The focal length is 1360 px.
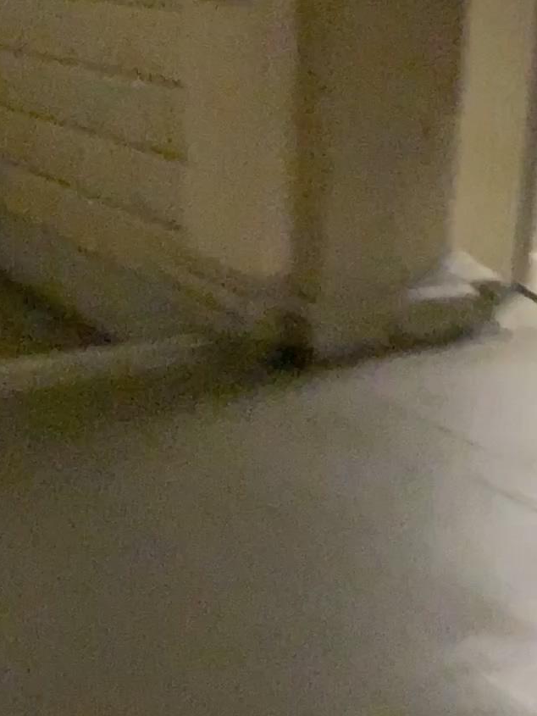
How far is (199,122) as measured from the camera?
4.82m

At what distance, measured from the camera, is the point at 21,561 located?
3.04 meters

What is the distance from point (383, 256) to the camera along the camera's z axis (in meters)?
4.75

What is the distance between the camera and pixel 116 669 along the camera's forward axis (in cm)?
258

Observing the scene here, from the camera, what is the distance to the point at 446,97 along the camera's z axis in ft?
15.6

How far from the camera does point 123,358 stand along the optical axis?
4596 millimetres

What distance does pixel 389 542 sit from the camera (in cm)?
318

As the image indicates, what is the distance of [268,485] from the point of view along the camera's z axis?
3.52 meters

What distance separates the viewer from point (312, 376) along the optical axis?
4472mm
